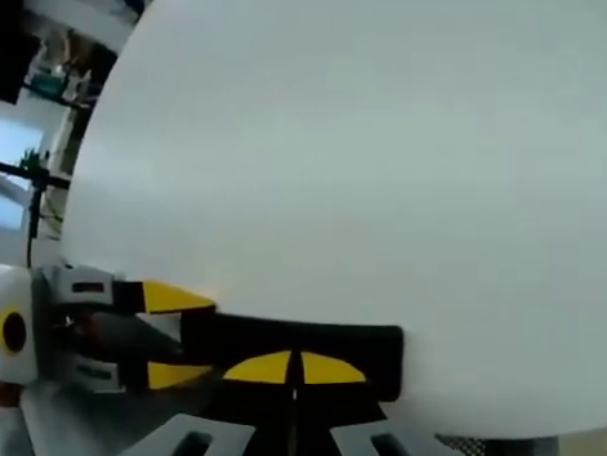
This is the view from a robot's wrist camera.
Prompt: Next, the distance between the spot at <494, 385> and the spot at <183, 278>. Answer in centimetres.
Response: Close to 22.6 centimetres.

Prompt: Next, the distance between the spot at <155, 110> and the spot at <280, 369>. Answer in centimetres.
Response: Close to 35.8 centimetres.

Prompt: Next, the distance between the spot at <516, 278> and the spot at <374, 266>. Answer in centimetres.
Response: Close to 7.4 centimetres.

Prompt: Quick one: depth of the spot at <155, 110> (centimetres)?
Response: Its depth is about 30.5 centimetres.

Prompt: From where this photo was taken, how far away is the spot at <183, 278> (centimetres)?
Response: The spot at <183, 278> sits about 20.7 centimetres away.

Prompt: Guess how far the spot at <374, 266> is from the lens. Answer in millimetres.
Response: The depth is 135 millimetres.

